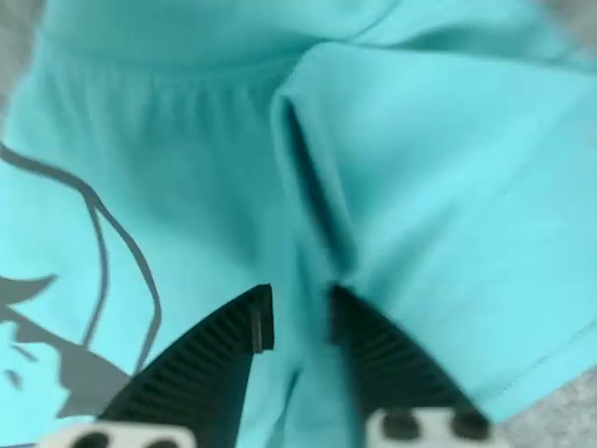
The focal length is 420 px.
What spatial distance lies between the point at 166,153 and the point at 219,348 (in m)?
0.058

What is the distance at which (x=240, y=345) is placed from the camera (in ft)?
0.342

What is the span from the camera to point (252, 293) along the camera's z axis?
123mm

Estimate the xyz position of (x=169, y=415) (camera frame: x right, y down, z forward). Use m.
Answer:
(-0.023, 0.038, 0.082)

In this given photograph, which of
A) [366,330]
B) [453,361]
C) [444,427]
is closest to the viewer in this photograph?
[444,427]

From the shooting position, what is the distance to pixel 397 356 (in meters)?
0.096

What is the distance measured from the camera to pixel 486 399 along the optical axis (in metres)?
0.151

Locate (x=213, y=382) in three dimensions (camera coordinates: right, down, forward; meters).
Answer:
(-0.017, 0.035, 0.092)

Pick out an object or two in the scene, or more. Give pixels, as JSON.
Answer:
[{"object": "teal shirt", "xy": [439, 187]}]

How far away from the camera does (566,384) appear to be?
15.0 cm

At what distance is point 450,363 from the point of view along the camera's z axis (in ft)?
0.477

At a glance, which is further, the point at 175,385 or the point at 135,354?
the point at 135,354

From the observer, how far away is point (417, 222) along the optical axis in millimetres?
126

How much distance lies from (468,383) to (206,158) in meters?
0.117

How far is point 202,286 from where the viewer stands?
0.453ft

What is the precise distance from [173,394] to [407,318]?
0.081 m

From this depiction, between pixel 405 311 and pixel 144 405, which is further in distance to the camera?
pixel 405 311
